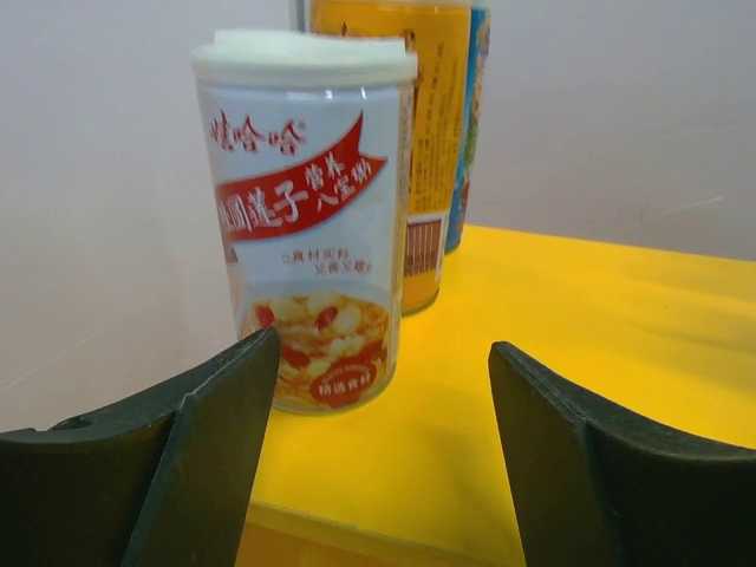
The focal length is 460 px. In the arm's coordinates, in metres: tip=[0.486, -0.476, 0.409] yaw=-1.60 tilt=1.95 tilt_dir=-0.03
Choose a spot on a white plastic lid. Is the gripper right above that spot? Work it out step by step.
White plastic lid: at (245, 58)
Going straight down, the gripper lands at: (383, 430)
Offset right in the picture ~ -0.034 m
Offset up in the picture ~ 0.005 m
Picture right, in the arm's axes = (cos(yaw), sin(yaw)) = (cos(-1.60), sin(-1.60)) = (-0.029, -1.000)
Picture up, in the arm's axes = (-sin(yaw), cos(yaw)) = (1.000, -0.029)
Move = offset right * picture right + offset up * picture up = -0.034 * (-0.029, -1.000) + 0.005 * (1.000, -0.029) = (0.006, 0.034) m
Target = tip + move = (0.486, -0.476) + (0.006, 0.034) = (0.492, -0.442) m
Distance to move = sqrt(0.006**2 + 0.034**2) = 0.035 m
Lined up (within 0.02 m)? 0.035 >= 0.02, so no
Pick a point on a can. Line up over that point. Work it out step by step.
Can: at (305, 112)
Going straight down, the gripper lands at: (383, 430)
Offset right in the picture ~ -0.019 m
Offset up in the picture ~ 0.001 m
Picture right, in the arm's axes = (cos(yaw), sin(yaw)) = (cos(-1.60), sin(-1.60)) = (-0.029, -1.000)
Picture up, in the arm's axes = (-sin(yaw), cos(yaw)) = (1.000, -0.029)
Move = offset right * picture right + offset up * picture up = -0.019 * (-0.029, -1.000) + 0.001 * (1.000, -0.029) = (0.002, 0.019) m
Target = tip + move = (0.486, -0.476) + (0.002, 0.019) = (0.488, -0.457) m
Distance to move = sqrt(0.002**2 + 0.019**2) = 0.019 m
Lined up already (within 0.02 m)? 0.019 < 0.02, so yes
